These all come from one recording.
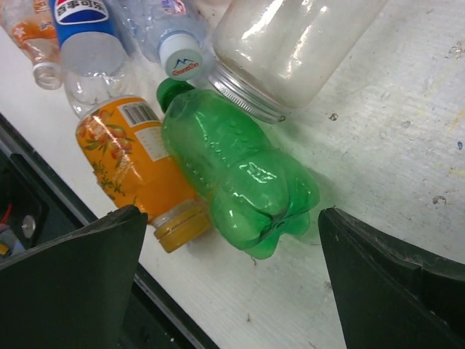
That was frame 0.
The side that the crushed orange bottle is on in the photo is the left.
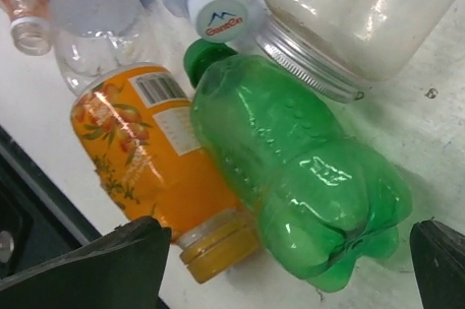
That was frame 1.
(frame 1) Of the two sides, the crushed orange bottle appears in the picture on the left.
